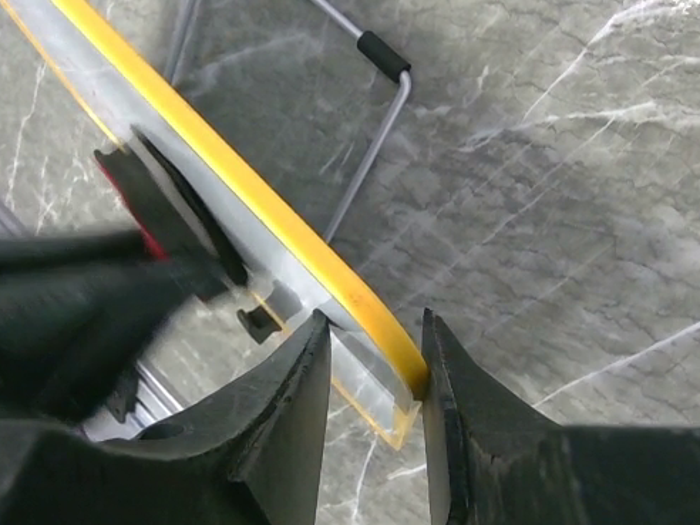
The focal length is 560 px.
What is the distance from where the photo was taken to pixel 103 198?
46.4 centimetres

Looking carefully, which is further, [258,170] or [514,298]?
[258,170]

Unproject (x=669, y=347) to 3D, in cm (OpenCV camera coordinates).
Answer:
(12.3, 3.3, 20.6)

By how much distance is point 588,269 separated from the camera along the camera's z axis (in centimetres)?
21.9

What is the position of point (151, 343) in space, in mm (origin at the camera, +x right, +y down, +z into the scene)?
(-76, 31, 222)

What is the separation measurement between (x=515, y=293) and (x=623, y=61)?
10.4 cm

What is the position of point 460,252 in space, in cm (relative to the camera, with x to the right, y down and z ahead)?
(5.1, -0.5, 25.7)

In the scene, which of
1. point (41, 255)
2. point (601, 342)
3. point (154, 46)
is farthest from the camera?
point (154, 46)

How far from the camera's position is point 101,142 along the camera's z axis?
441 mm

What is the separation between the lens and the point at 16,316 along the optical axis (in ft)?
0.597

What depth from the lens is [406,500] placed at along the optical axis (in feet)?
1.073

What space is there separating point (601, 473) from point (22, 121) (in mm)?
601

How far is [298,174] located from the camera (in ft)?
1.023

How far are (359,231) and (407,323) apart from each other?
2.14 inches

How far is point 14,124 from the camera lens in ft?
1.759

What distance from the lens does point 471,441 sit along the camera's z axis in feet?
0.223

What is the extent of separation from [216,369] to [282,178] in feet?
0.570

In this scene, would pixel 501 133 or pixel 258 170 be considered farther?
pixel 258 170

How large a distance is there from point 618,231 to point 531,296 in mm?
48

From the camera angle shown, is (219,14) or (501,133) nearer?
(501,133)

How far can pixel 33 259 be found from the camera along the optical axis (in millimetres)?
199

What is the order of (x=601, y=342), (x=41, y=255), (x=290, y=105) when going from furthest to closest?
(x=290, y=105), (x=601, y=342), (x=41, y=255)

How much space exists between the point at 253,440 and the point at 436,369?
4.3 cm
